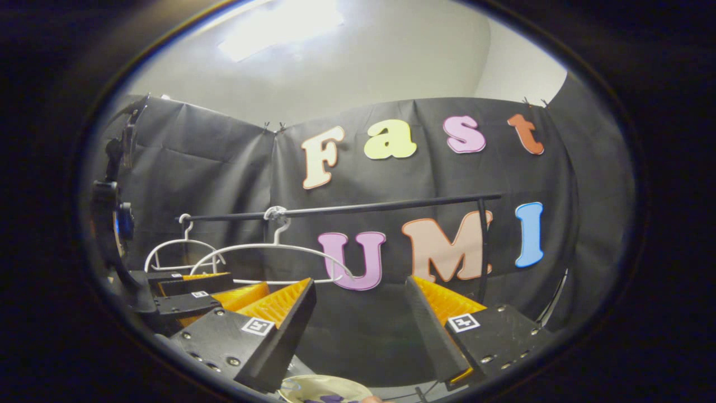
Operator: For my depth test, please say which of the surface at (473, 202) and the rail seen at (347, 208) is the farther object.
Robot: I think the surface at (473, 202).
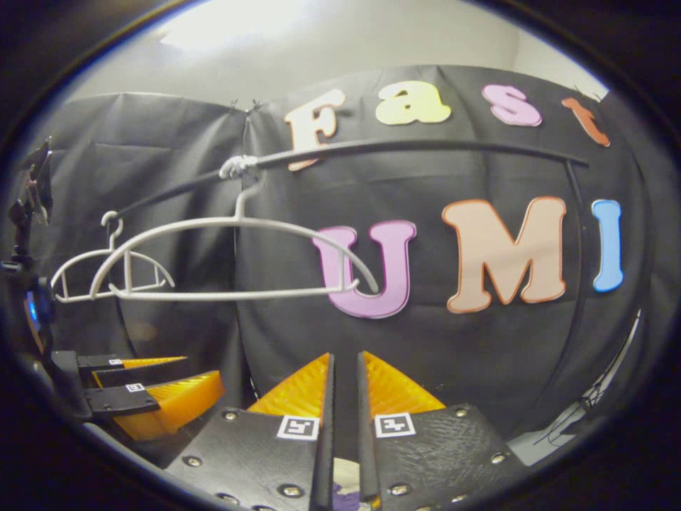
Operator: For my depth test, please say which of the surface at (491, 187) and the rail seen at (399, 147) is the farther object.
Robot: I think the surface at (491, 187).
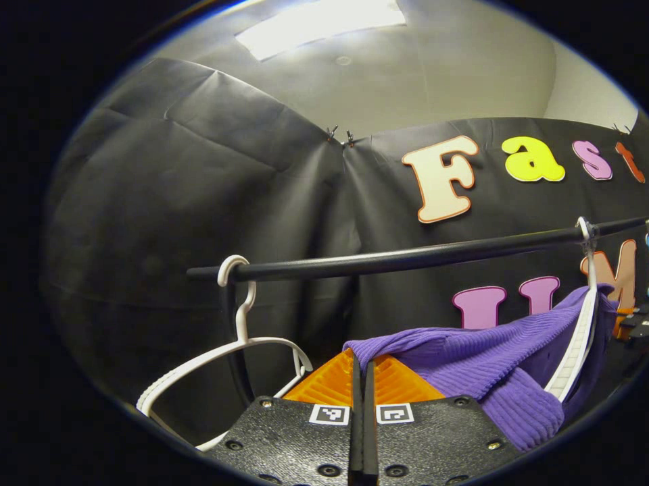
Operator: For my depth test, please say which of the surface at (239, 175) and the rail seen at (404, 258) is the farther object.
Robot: I think the surface at (239, 175).
